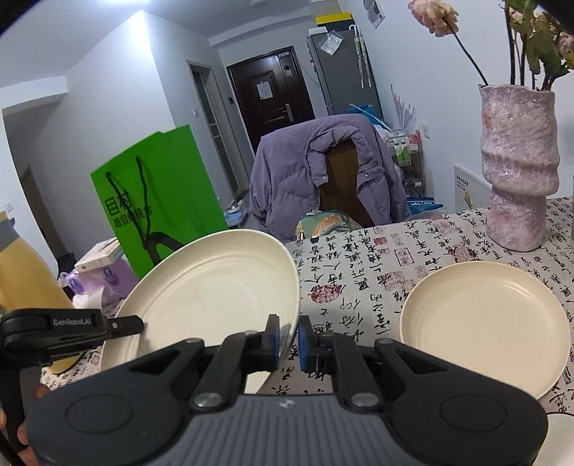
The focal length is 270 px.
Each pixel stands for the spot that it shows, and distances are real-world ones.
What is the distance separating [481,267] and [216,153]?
134.43 inches

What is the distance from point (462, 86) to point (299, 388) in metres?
1.292

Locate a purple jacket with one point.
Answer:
(323, 171)

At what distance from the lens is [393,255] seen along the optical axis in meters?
0.390

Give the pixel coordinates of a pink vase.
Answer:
(516,169)

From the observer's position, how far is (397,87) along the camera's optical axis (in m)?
1.645

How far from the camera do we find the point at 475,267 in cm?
27.6

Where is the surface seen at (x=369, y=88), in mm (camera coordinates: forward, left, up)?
(2271, -854, 1776)

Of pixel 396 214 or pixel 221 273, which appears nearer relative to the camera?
pixel 221 273

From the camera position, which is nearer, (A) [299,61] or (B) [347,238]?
(B) [347,238]

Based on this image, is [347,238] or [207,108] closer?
[347,238]

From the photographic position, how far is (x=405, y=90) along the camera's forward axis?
1488mm

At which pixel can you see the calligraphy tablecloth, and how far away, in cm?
[359,279], 36.7 cm

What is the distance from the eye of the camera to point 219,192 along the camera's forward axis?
3.121 metres

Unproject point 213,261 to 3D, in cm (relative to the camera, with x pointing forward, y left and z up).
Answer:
(23.9, 6.8, -0.2)

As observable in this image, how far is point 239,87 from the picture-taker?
390.1cm

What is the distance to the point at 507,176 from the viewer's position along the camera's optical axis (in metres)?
0.253

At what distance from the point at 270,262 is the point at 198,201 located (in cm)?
24.4

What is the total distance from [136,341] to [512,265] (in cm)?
46.5

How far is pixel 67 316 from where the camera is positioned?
136 mm
